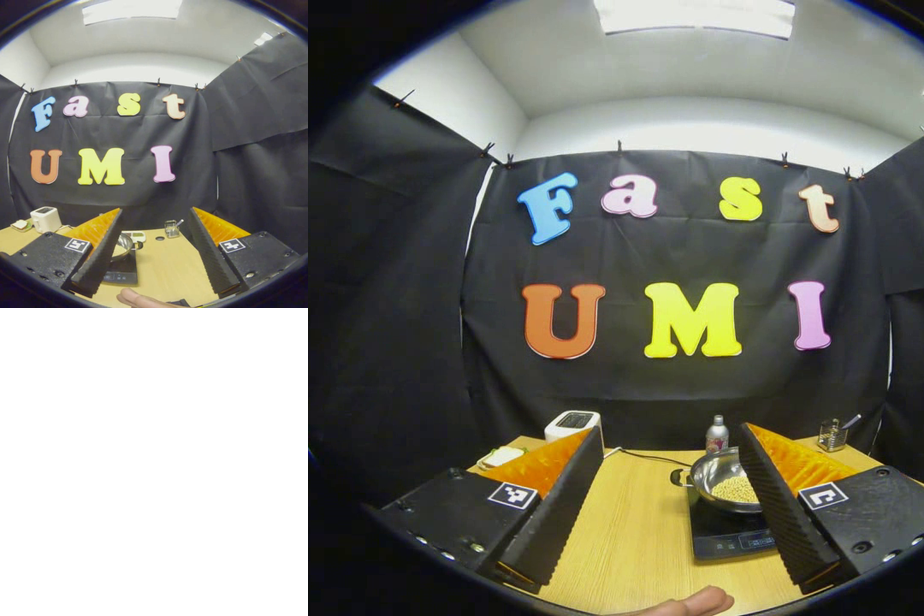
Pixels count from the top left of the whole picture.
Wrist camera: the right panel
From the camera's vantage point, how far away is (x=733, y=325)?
36.06 inches

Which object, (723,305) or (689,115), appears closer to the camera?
(723,305)

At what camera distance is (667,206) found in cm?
103.6

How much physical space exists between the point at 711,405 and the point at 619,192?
3.343 feet

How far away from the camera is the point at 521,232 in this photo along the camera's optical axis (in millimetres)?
1049

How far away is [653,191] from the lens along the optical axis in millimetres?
1049

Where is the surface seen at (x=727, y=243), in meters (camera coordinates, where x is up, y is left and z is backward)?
(0.292, -0.426, -0.976)

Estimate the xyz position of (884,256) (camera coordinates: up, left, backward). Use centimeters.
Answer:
(29.1, -121.4, -78.8)

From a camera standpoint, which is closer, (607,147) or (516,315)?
(516,315)

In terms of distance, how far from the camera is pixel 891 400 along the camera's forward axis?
2.085 feet

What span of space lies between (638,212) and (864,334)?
111.1cm

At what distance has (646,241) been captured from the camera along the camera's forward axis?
3.326 ft

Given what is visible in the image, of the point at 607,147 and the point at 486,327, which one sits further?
the point at 607,147

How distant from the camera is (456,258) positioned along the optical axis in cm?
96.7

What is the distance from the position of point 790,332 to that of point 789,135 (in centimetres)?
140.3

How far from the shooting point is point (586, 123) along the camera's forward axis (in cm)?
126.3

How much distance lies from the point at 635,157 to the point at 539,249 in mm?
648

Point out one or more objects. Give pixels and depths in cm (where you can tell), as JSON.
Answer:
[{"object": "white toaster", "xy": [573, 423], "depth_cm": 68.5}, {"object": "cable", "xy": [647, 457]}, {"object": "wooden table", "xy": [636, 530]}, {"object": "small bottle", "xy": [717, 435], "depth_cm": 59.8}, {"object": "wire utensil holder", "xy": [833, 435]}, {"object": "induction cooktop", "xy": [723, 535]}]
